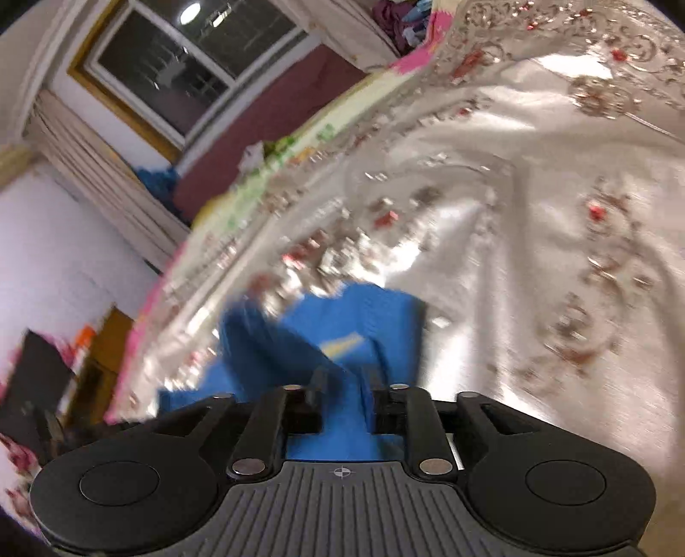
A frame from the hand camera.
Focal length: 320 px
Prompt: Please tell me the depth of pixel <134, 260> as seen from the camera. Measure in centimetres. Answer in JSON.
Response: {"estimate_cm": 224.7}

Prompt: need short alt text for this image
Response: Gripper facing blue cloth on a shiny embroidered bedspread

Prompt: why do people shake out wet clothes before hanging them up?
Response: It gets rid of some wrinkles and helps them dry flatter.

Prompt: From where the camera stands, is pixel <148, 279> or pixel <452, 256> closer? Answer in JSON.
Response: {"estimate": "pixel <452, 256>"}

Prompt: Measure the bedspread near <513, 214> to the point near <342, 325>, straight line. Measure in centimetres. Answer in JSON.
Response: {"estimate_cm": 18.9}

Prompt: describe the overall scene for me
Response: A black gripper is in front of a bed covered in a shiny, pale spread with embroidery and red accents. A piece of blue fabric lies on it just past the gripper, and more cloth is piled toward the far end. Behind the bed there's a window with curtains, and the whole view is tilted.

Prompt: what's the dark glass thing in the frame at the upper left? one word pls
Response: Window

